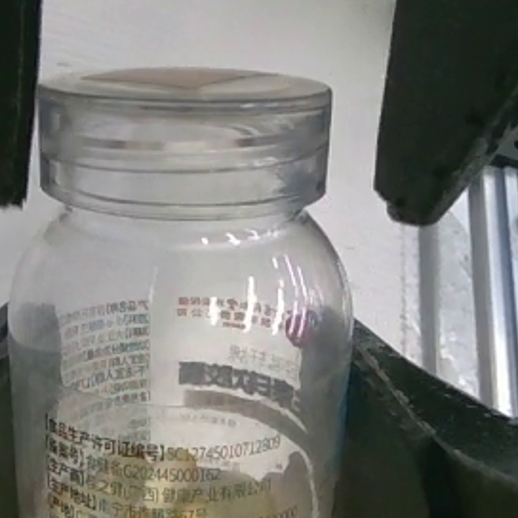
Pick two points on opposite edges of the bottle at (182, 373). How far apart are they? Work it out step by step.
Real size: about 4.7 cm
Opposite edges: (12, 373), (347, 373)
Size in pixels = 347 - 12 = 335 px
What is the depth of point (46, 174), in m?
0.100
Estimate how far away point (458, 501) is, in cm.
6.7
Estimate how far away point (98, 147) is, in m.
0.090
